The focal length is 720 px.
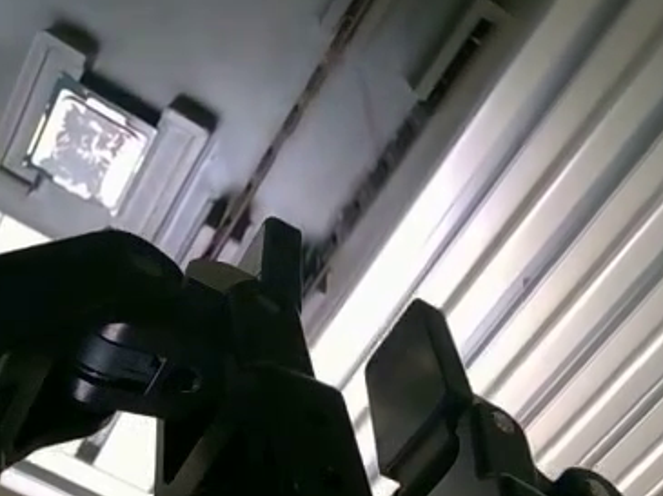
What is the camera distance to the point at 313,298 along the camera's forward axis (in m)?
0.28

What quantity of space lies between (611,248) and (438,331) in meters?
0.17

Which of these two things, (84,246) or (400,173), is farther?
(400,173)

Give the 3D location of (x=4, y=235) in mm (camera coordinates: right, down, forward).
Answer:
(-131, -5, 286)

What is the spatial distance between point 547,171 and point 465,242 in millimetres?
40

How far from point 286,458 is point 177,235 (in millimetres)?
201

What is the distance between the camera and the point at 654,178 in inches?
10.72

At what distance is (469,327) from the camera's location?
0.30m

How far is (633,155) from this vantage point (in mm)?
269

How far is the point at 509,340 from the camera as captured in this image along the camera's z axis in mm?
299

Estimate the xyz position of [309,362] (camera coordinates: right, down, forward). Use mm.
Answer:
(-3, 17, 104)

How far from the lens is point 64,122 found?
0.25 meters

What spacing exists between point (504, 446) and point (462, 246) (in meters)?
0.18

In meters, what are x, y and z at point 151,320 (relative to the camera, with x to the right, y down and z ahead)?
(-0.025, 0.010, 0.097)

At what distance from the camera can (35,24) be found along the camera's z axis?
248mm

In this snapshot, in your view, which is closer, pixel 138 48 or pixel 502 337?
pixel 138 48

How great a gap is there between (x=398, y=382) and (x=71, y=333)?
69mm

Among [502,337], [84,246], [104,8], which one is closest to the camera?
[84,246]

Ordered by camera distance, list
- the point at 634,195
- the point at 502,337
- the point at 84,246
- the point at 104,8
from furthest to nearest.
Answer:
1. the point at 502,337
2. the point at 634,195
3. the point at 104,8
4. the point at 84,246

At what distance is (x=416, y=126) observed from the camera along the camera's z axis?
257mm

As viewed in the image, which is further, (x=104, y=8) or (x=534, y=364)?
(x=534, y=364)

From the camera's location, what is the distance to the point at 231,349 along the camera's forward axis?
10.1 cm

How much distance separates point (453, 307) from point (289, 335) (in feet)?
0.64
